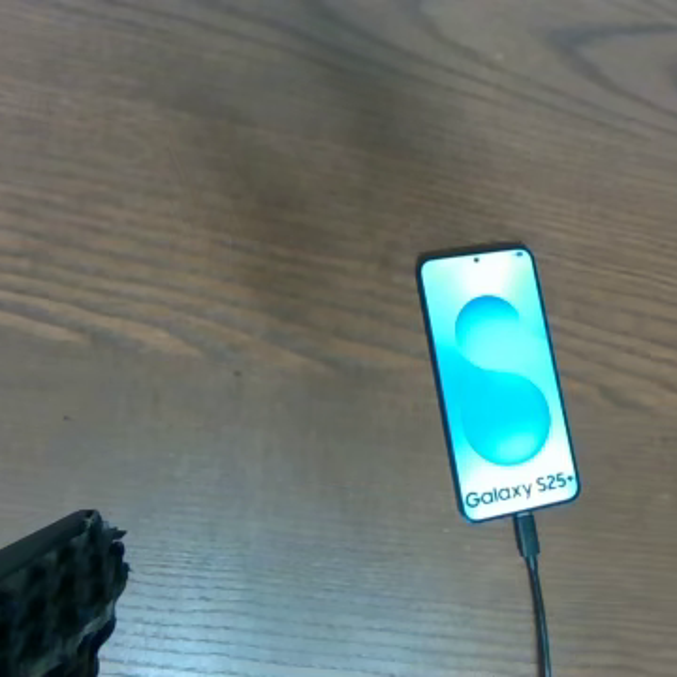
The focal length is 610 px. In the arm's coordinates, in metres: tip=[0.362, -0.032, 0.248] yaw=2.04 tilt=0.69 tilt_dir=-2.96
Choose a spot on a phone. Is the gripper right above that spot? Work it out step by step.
Phone: at (512, 457)
Where the gripper would land: (303, 488)
Gap right in the image ≈ 0.118 m
Gap up in the image ≈ 0.019 m
Image right, in the arm's axes = (cos(yaw), sin(yaw)) = (cos(2.04), sin(2.04)) = (-0.452, 0.892)
Image up, in the arm's axes = (-sin(yaw), cos(yaw)) = (-0.892, -0.452)
Move = gap right · image right + gap up · image up = 0.118 · (-0.452, 0.892) + 0.019 · (-0.892, -0.452) = (-0.070, 0.097) m
Target = tip + move = (0.362, -0.032) + (-0.070, 0.097) = (0.292, 0.065) m
Distance to move = √((-0.070)² + 0.097²) = 0.120 m
Lined up (within 0.02 m)? 0.120 ≥ 0.02, so no
